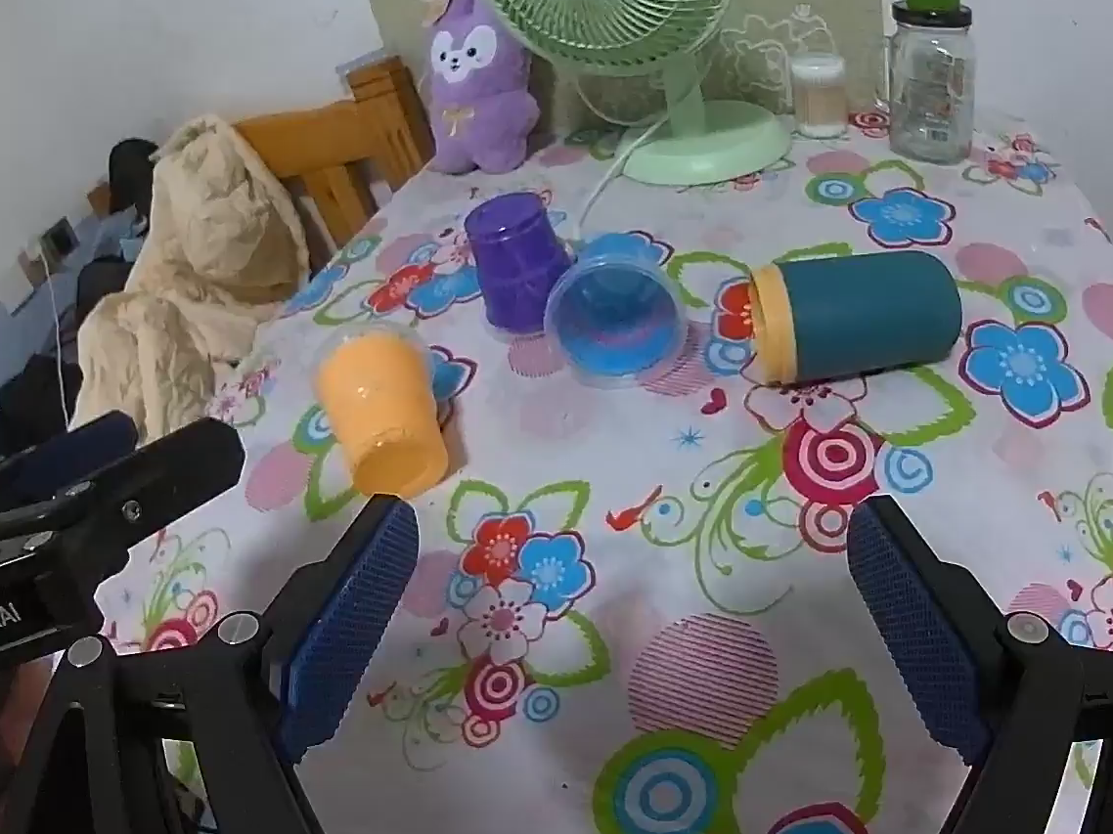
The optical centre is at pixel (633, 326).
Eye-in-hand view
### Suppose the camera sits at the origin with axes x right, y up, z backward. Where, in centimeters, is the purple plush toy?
(-16.0, 25.0, -59.5)

